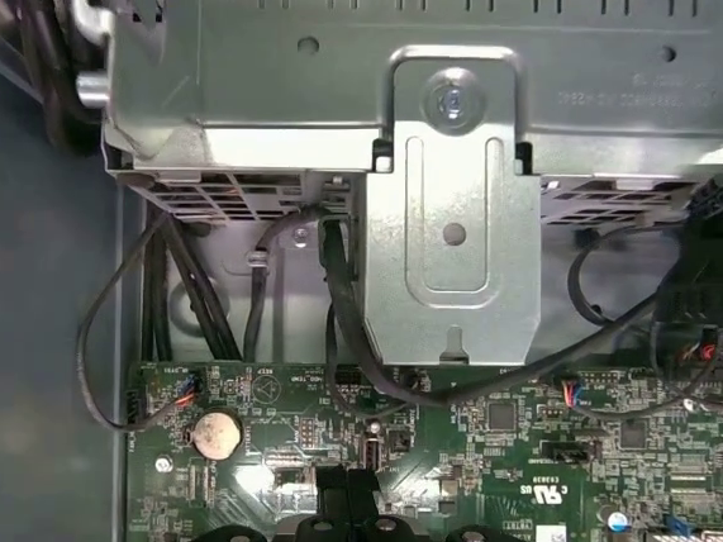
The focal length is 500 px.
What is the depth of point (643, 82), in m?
0.140
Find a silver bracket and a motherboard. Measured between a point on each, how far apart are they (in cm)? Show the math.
Silver bracket: at (451, 246), depth ≈ 13.8 cm
Motherboard: at (508, 461), depth ≈ 22.0 cm
Difference in the image plane ≈ 9.9 cm
Depth difference = 22.0 - 13.8 = 8.2 cm
Total distance = √(difference in the image plane² + depth difference²) = √(9.9² + 8.2²) = 12.9 cm
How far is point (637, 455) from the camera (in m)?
0.220
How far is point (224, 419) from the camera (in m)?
0.213
